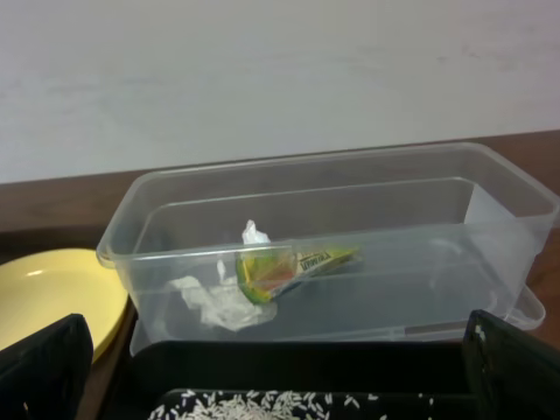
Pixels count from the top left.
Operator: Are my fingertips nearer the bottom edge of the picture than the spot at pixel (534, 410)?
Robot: No.
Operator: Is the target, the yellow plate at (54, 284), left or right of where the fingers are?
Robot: Left.
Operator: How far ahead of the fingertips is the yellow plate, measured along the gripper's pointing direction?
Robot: 24.2 cm.
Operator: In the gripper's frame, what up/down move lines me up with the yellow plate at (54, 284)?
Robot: 15.8 cm down.
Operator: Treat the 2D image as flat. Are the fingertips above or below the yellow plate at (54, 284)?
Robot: Below.
